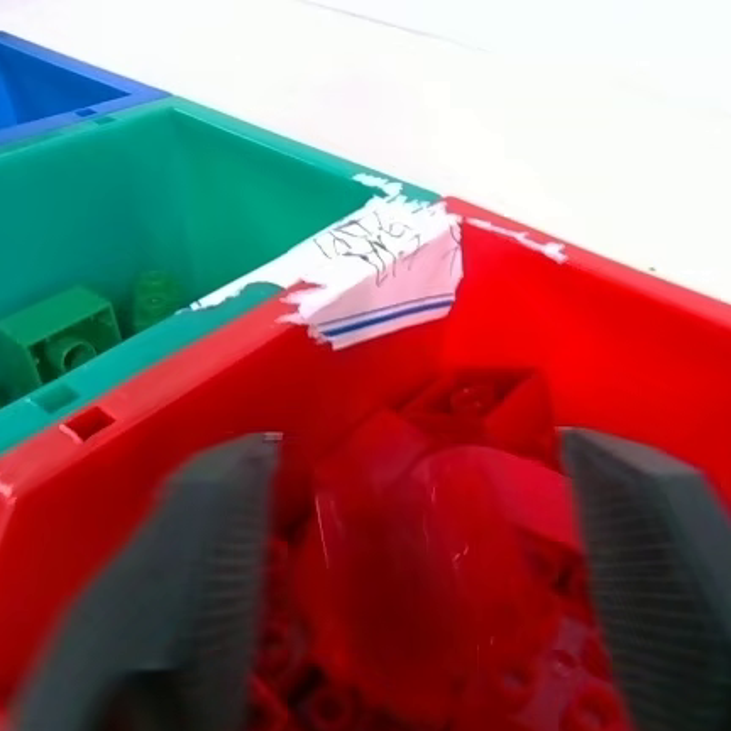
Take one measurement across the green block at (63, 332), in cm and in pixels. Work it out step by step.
Physical size ≈ 3.7 cm
Edges: (6, 360), (113, 308)
Apparent size = √((113 − 6)² + (360 − 308)²) = 119 px
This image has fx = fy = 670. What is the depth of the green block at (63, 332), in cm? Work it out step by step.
Depth = focal length × physical size / apparent size = 670 × 3.7 / 119 = 20.8 cm
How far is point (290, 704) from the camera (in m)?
0.135
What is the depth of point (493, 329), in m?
0.197
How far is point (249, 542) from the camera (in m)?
0.082
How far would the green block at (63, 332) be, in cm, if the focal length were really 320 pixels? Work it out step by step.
Depth = focal length × physical size / apparent size = 320 × 3.7 / 119 = 9.9 cm
